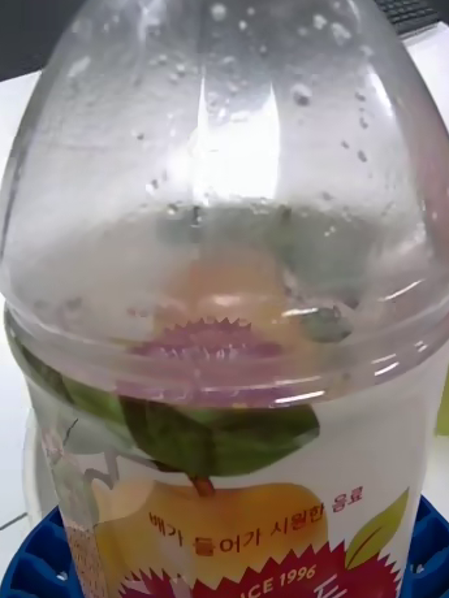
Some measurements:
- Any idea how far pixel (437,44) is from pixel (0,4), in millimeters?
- approx. 2020mm
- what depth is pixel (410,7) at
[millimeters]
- approx. 947mm
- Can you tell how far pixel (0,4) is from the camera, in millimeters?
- approx. 2229mm
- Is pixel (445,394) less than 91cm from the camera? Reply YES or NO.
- YES
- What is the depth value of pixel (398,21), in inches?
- approx. 35.8in
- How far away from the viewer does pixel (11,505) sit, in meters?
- approx. 0.425m
